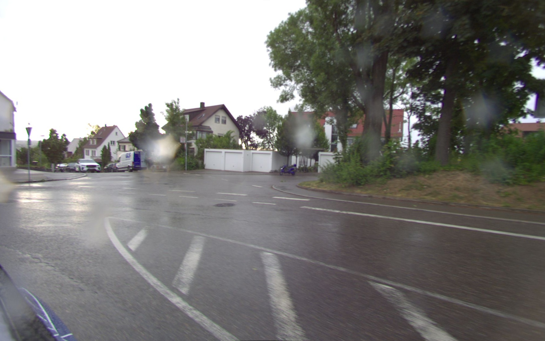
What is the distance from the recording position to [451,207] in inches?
336

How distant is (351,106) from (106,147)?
79.4 meters

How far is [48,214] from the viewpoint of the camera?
8345 mm

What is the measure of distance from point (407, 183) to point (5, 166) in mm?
32226

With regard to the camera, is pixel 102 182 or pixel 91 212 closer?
pixel 91 212

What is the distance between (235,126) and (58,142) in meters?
27.6

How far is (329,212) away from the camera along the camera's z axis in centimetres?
775

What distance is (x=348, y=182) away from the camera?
12658 mm

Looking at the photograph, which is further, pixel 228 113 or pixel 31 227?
pixel 228 113

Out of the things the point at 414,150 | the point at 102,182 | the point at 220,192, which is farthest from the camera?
the point at 102,182

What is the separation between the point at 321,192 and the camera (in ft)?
40.4

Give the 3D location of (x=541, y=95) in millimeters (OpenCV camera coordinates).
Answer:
(13043, -3412, 13511)

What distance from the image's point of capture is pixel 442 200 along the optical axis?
8.77 metres

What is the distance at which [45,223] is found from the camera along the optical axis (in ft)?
23.3

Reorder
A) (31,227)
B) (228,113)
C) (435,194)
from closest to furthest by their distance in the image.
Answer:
1. (31,227)
2. (435,194)
3. (228,113)

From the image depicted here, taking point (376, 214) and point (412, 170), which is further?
point (412, 170)

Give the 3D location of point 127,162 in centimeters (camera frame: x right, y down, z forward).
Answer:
(-1781, -84, 3586)

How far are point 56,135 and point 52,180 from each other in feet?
96.1

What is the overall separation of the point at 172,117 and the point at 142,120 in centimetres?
422

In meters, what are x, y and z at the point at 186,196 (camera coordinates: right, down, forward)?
(-3.46, 1.10, 12.04)

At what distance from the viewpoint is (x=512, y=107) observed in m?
14.5

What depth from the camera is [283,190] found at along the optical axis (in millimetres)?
13853

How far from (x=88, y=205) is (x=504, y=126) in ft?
83.3
